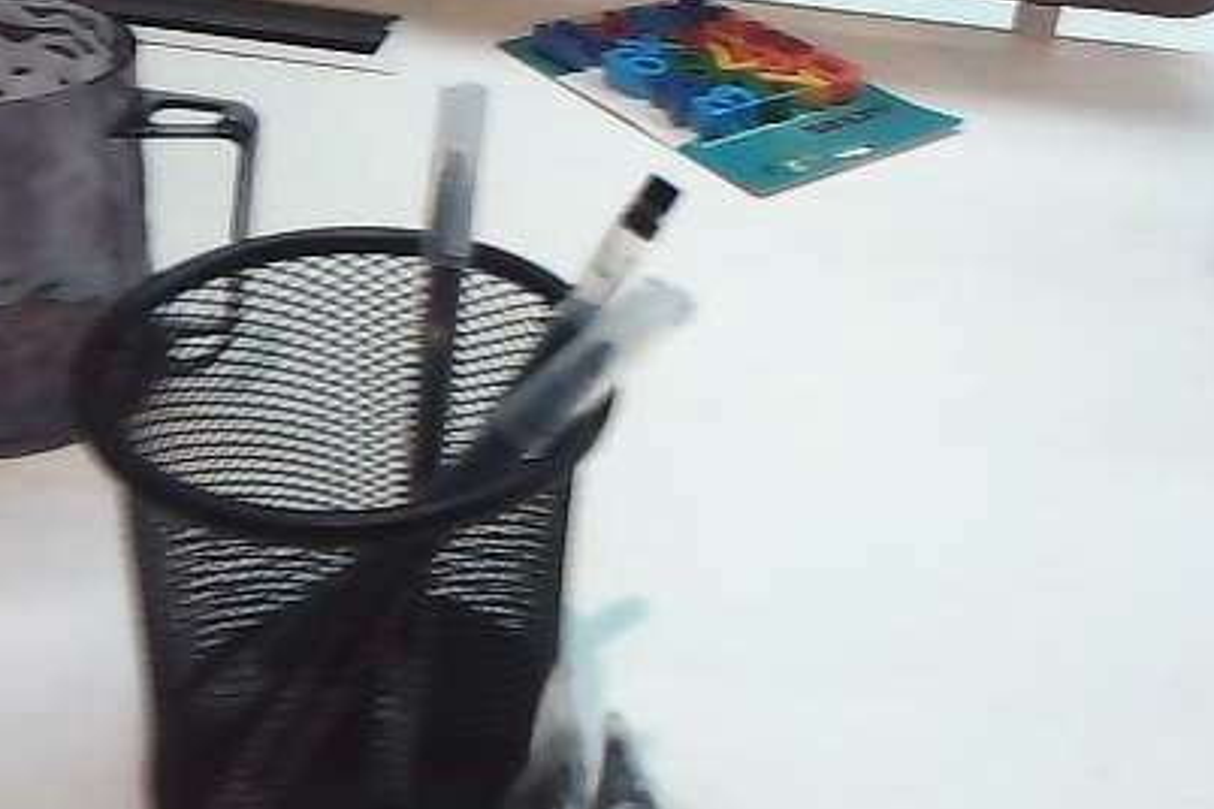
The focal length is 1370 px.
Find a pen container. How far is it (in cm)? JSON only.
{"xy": [345, 605], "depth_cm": 21.5}
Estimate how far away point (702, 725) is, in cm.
29.9
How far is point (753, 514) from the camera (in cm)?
36.3
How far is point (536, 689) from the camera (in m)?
0.261
